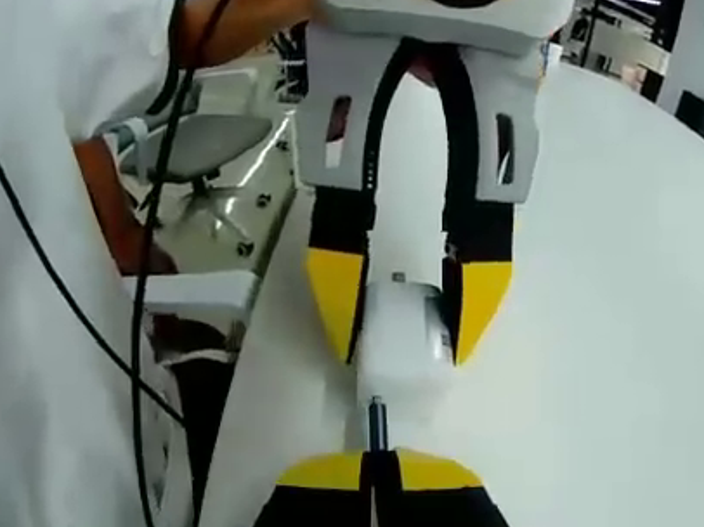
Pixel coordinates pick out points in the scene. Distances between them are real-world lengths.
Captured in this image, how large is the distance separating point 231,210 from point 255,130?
41.4 cm

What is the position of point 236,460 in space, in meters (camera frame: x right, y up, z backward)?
(-0.048, -0.079, -0.128)

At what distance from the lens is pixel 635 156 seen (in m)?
0.445

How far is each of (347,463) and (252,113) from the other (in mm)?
1540

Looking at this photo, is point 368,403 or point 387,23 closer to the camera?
point 387,23

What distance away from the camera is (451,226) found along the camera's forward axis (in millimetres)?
139

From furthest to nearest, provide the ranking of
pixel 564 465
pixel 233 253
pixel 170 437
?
1. pixel 233 253
2. pixel 170 437
3. pixel 564 465

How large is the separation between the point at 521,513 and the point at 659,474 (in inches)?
3.41

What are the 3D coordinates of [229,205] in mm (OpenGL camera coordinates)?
(-508, 246, -1456)

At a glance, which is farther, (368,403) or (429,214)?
(429,214)

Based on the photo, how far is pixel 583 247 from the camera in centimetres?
24.4

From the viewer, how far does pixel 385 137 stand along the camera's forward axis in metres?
0.367

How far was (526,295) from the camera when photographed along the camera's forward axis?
203mm

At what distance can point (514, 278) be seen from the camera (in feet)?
0.703

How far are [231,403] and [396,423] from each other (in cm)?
7.3

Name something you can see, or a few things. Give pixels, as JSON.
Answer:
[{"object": "Type-C cable plug", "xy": [373, 425]}]

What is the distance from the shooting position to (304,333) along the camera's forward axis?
178 mm

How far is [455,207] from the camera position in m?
0.138
